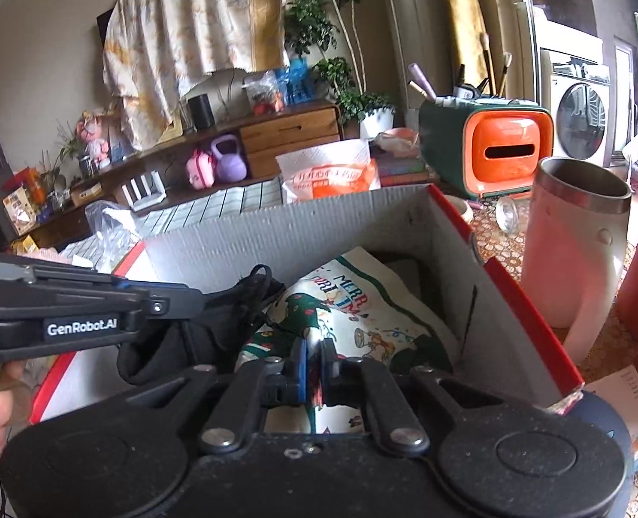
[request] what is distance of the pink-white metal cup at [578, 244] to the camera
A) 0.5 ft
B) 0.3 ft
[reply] A
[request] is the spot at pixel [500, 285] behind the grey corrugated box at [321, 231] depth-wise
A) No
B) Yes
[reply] A
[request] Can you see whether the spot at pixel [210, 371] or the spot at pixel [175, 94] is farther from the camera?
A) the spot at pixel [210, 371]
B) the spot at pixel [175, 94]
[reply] B
